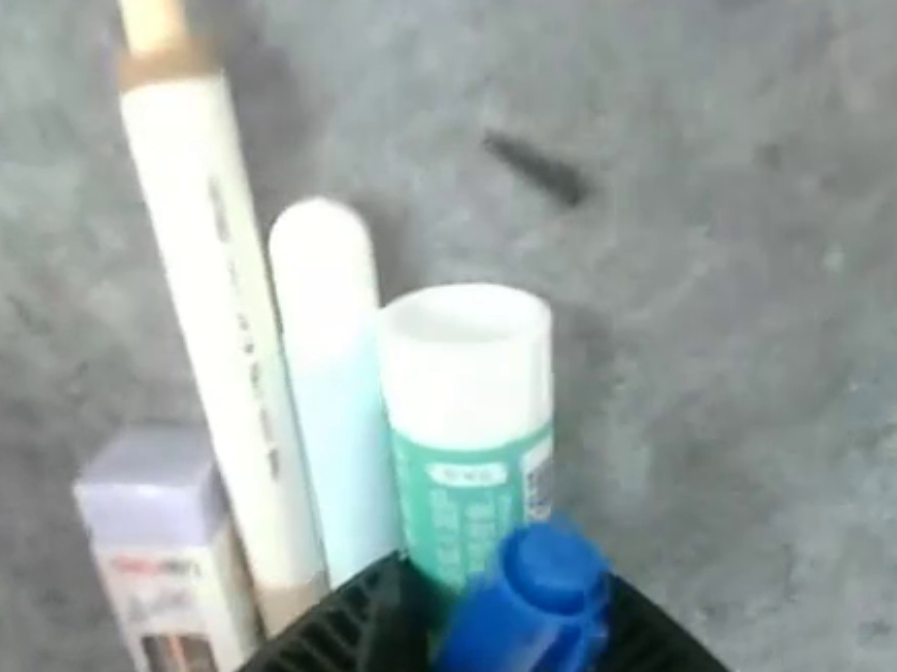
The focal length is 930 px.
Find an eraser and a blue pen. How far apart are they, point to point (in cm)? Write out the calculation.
Eraser: at (161, 565), depth ≈ 12.1 cm
Blue pen: at (506, 668), depth ≈ 10.2 cm
Difference across the image ≈ 4.6 cm
Depth difference = 12.1 − 10.2 = 1.9 cm
Straight-line distance = √(difference across the image² + depth difference²) = √(4.6² + 1.9²) = 5.0 cm
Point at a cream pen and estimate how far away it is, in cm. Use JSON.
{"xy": [211, 248], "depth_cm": 10.0}
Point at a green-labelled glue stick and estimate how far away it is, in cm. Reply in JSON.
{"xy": [473, 419], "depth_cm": 10.2}
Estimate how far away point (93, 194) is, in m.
0.106
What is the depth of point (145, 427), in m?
0.123
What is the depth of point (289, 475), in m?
0.117
